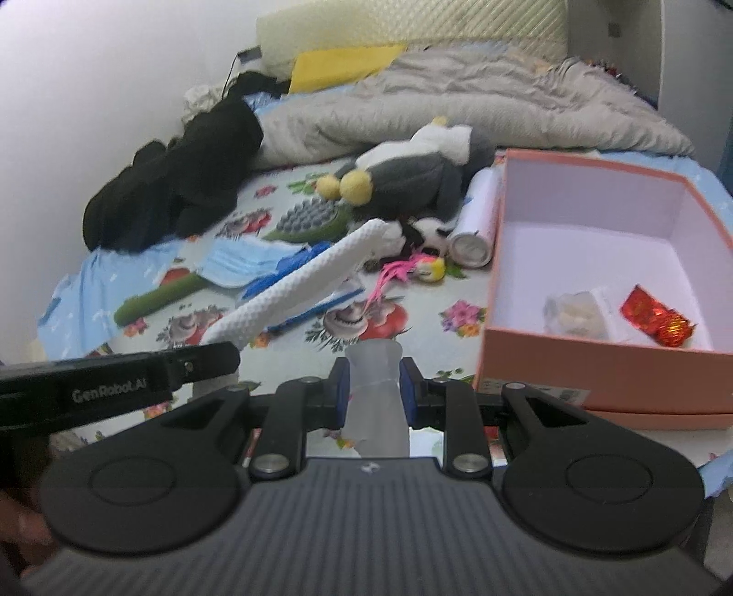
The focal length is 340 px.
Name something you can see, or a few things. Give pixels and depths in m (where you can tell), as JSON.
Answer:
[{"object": "pink feather toy", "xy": [412, 271], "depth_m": 0.434}, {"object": "red foil packet", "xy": [655, 317], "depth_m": 0.296}, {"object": "small translucent frosted bottle", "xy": [374, 399]}, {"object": "white tube", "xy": [477, 216], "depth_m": 0.432}, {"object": "orange box", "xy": [591, 372], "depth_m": 0.204}]

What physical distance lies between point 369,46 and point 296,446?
6.681 feet

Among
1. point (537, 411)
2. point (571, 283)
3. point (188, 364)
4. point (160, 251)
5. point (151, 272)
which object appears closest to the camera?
point (537, 411)

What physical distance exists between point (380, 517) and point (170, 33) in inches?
91.92

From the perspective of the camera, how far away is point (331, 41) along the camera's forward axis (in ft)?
5.191

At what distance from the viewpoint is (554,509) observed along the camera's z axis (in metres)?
0.044

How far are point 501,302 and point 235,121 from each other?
2.206ft

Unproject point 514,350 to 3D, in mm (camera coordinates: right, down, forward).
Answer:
(99, 44, 219)

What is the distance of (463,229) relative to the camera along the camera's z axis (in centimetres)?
41.7

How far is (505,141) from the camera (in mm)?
663

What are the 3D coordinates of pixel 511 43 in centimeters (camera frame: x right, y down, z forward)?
(77.9, -135.1, 142.4)

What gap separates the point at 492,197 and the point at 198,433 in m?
0.486

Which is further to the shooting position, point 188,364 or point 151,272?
point 151,272

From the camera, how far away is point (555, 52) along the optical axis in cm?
139.5

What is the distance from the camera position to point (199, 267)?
497 millimetres

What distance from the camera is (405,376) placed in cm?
12.8

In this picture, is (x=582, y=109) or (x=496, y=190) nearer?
(x=496, y=190)

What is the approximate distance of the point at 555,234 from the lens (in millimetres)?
455
